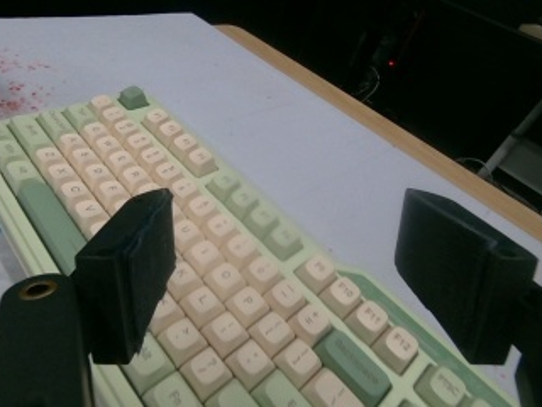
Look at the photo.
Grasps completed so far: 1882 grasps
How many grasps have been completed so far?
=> 1882 grasps have been completed so far.
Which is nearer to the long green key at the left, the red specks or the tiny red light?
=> The red specks are nearer to the long green key.
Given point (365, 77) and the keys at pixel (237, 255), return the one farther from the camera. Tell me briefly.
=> Point (365, 77) is more distant.
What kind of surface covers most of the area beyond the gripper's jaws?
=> It is a flat, pale tabletop with a light brown edge.
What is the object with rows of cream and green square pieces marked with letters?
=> It is a computer keyboard.
